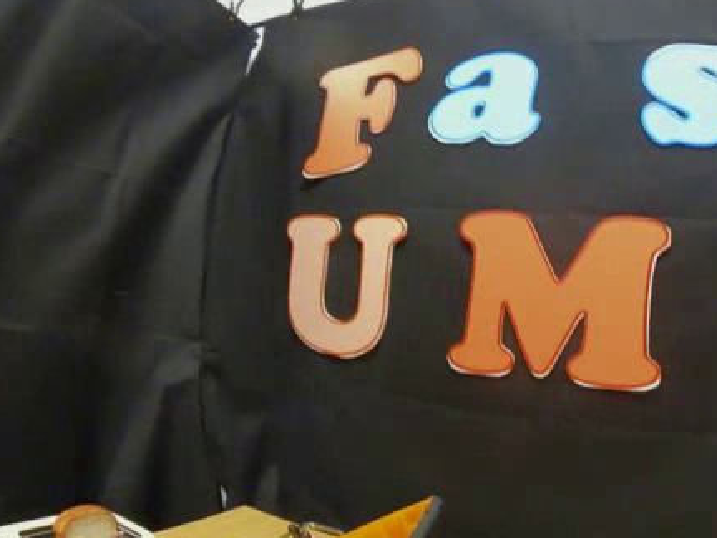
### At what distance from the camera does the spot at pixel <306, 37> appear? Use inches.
Approximately 55.4 inches

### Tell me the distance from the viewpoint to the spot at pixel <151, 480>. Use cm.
Approximately 118.8 centimetres

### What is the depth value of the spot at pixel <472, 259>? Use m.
Approximately 0.958 metres

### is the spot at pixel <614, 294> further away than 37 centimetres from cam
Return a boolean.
True

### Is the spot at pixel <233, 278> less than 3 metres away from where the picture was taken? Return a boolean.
True

